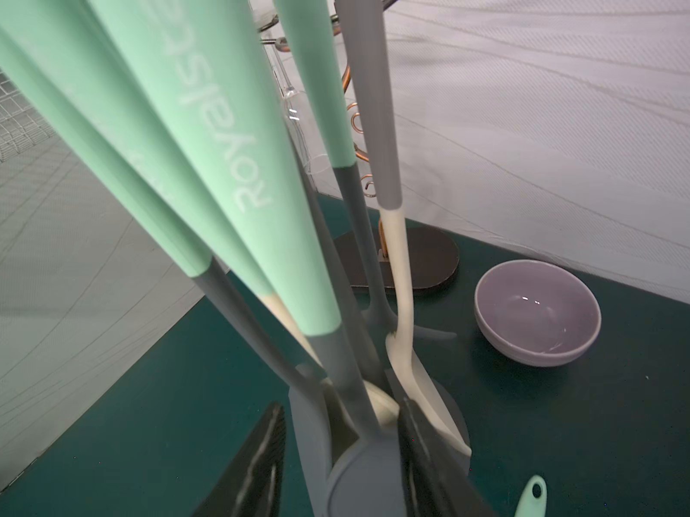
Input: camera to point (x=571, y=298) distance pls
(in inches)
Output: 13.8 in
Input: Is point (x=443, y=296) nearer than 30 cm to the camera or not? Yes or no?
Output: No
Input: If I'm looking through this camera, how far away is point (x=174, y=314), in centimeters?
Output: 55.2 cm
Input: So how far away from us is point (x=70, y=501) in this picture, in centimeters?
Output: 36.2 cm
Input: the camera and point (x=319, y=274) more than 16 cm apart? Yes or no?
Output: No
